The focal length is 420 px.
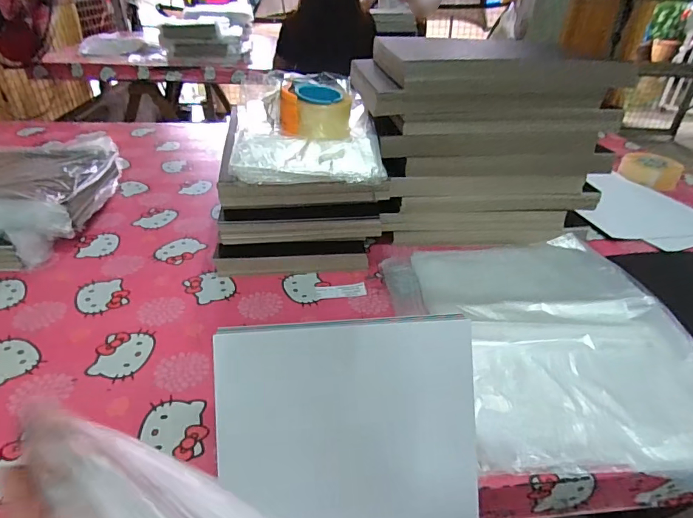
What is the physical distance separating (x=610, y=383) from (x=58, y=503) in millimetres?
583

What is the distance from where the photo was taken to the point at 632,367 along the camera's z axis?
1.846 ft

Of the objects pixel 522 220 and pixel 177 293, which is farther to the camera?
pixel 522 220

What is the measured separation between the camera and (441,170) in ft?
2.492

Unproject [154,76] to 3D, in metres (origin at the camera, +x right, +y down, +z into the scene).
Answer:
(-0.937, -0.895, 2.065)

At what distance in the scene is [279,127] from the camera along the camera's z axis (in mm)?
706

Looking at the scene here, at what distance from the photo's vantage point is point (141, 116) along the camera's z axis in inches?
89.11

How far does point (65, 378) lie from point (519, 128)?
772 mm

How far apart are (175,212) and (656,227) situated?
1036mm

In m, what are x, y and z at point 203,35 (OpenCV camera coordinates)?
(-0.707, -1.110, 2.093)

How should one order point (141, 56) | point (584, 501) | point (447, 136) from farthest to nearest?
point (141, 56) > point (447, 136) > point (584, 501)

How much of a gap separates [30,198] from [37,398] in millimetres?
362

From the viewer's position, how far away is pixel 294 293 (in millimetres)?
680

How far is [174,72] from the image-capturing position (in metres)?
2.121

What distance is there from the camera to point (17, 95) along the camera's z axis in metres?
2.004

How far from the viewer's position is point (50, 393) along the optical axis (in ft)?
1.674

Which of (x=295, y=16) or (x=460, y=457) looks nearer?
(x=460, y=457)

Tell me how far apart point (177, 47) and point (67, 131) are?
1116 mm

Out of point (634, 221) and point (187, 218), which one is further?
point (634, 221)

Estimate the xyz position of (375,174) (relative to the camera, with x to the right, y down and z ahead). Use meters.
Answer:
(0.042, -0.120, 0.600)

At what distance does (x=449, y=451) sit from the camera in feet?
1.356

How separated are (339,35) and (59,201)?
135.6 centimetres

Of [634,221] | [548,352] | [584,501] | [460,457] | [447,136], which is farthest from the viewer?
[634,221]
